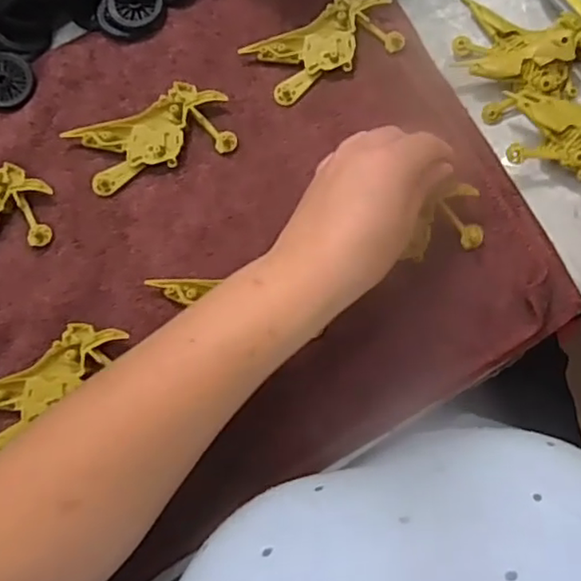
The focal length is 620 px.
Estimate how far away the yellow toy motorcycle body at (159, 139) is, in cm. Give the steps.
Opposite edges: (81, 146), (226, 95)
Actual span ≈ 10.3 cm
Span in the image = √((226 - 81)² + (146 - 95)²) = 154 px
Depth = focal length × actual span / span in the image = 620 × 10.3 / 154 = 41.5 cm
